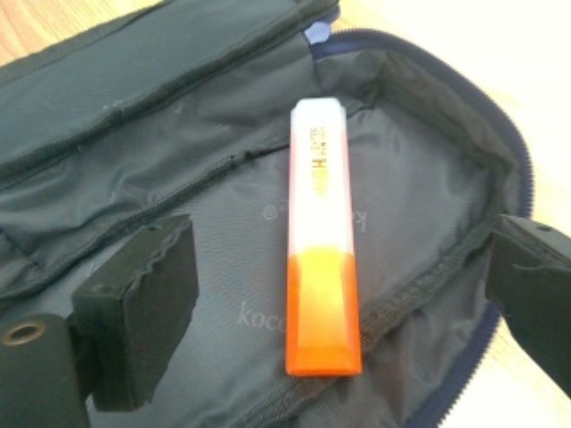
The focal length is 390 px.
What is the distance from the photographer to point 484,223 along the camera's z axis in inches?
5.90

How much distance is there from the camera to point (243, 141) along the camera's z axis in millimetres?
186

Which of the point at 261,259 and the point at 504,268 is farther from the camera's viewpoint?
the point at 261,259

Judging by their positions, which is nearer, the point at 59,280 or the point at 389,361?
the point at 389,361

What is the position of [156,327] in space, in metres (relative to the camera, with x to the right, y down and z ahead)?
(-0.025, 0.022, 0.078)

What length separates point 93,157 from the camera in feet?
0.544

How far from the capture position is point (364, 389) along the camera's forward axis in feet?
0.414

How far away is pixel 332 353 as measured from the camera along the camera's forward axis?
0.120 meters

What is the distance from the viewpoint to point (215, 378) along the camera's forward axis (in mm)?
136

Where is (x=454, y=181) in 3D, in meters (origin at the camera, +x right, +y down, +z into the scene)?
(0.073, -0.014, 0.164)

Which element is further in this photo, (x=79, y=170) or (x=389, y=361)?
(x=79, y=170)

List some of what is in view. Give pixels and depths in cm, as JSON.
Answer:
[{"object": "orange highlighter", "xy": [320, 241], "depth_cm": 14.0}]

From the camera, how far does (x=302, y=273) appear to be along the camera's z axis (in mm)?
135

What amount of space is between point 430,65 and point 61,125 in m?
0.157

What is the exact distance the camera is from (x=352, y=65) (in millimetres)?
186

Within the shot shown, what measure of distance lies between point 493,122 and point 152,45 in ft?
0.532

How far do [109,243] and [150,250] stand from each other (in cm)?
9.3

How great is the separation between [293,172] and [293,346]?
7.1 cm
